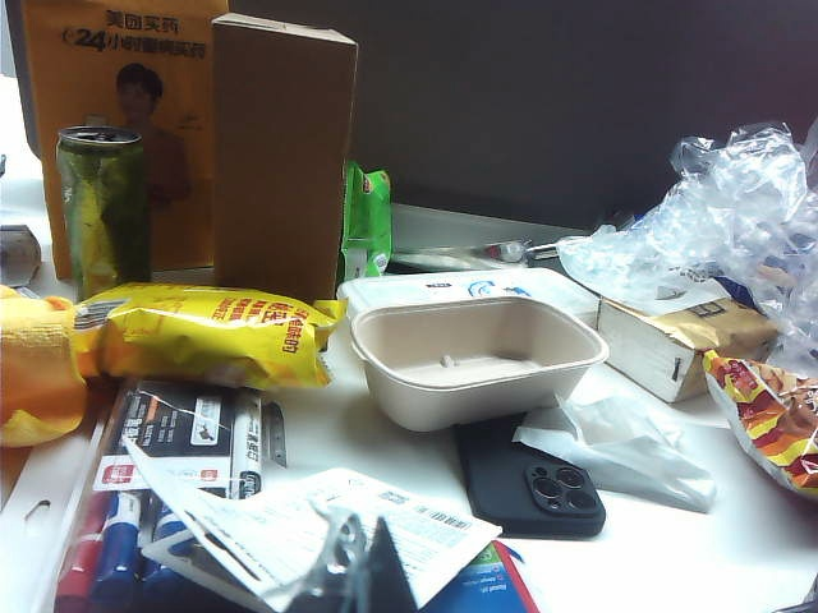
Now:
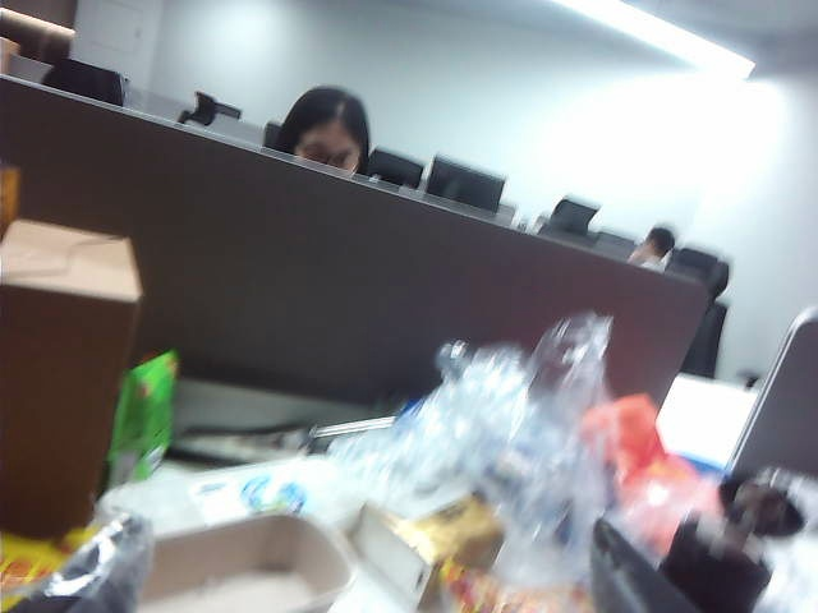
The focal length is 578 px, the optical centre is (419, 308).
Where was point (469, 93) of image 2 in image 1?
out of view
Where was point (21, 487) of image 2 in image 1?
[272, 253]
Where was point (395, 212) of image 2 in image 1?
out of view
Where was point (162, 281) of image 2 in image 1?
[370, 98]
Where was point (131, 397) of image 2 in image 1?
[355, 189]
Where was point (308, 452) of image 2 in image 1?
[529, 266]
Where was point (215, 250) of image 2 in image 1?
[418, 57]
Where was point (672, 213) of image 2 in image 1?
out of view
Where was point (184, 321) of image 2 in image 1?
[393, 141]
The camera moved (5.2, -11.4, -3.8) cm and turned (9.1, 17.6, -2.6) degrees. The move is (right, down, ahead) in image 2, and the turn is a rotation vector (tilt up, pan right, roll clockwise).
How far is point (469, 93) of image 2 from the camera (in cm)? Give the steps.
Same point in image 1: out of view, so can't triangulate
Depth by eye ~ 432.1 cm
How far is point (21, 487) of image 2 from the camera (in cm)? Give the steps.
Same point in image 1: (272, 253)
Lens distortion: small
Corrected for the turn = (272, 253) rotated by (-9.1, -17.6, 2.6) degrees = (61, 333)
Parallax in y = 333 - 487 = -154 px
Pixels from centre = 333 - 308 = 25 px
Depth = (focal length * move down - pixels from centre * move ahead) / parallax = (578 * (-11.4) - 25 * (-3.8)) / (-154) = (-6589.2 - (-95)) / (-154) = -6494.2 / (-154) = 42.2 cm
